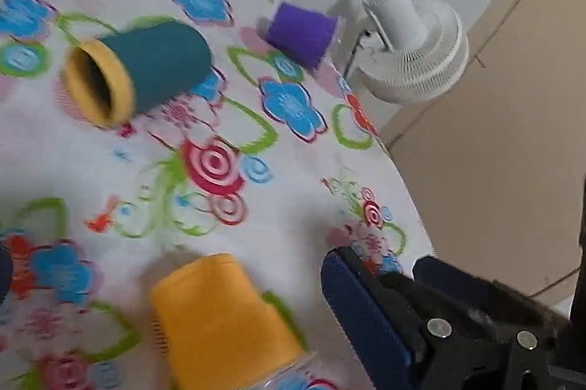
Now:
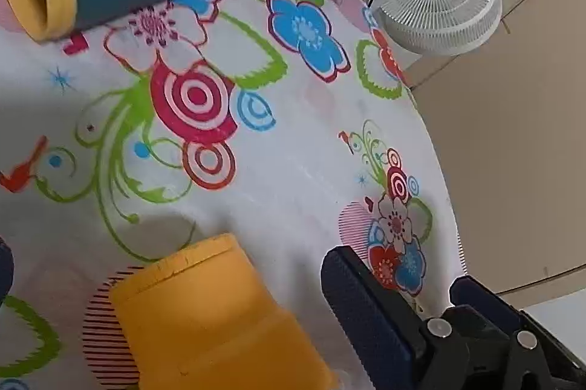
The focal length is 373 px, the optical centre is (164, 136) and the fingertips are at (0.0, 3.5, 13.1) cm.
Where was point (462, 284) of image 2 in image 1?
[425, 263]
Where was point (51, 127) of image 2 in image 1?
[117, 188]
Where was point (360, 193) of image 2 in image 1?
[341, 222]
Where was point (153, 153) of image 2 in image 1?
[189, 203]
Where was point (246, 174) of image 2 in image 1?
[254, 213]
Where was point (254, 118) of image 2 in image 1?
[257, 175]
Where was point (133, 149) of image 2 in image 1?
[175, 201]
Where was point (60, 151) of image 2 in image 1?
[127, 204]
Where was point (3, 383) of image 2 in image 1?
[99, 365]
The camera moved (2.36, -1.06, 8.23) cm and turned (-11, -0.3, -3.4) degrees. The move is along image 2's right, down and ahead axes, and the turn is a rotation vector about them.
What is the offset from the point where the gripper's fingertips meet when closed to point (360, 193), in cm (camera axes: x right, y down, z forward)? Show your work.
In image 1: (341, 222)
Lens distortion: too large to triangulate
Depth by eye ≈ 21.8 cm
Right of the camera ≈ 12.9 cm
Down from the camera ≈ 3.7 cm
From the fingertips = (right, down, depth) - fingertips = (12.9, 3.7, 21.8) - (0.0, 3.5, 13.1) = (12.9, 0.2, 8.7) cm
Between the fingers? no
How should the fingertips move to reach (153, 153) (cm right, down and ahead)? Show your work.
In image 1: (189, 203)
Lens distortion: small
Corrected for the turn = (189, 203) rotated by (11, 0.3, 3.4) degrees = (189, 132)
Shift in x = 189 - 153 = 36 px
Pixels from centre = 189 - 164 = 25 px
Depth = (focal length · move right - pixels from centre · move ahead) / shift = (373 · 2.36 - 25 · 8.23) / 36 = (880.28 - 205.75) / 36 = 674.53 / 36 = 18.7 cm
Right of the camera = (x - centre x) · depth / focal length = (153 - 164) · 18.7 / 373 = -0.6 cm
Down from the camera = (y - centre y) · depth / focal length = (153 - 136) · 18.7 / 373 = 0.9 cm
From the fingertips = (right, down, depth) - fingertips = (-0.6, 0.9, 18.7) - (0.0, 3.5, 13.1) = (-0.6, -2.6, 5.6) cm
Between the fingers? no
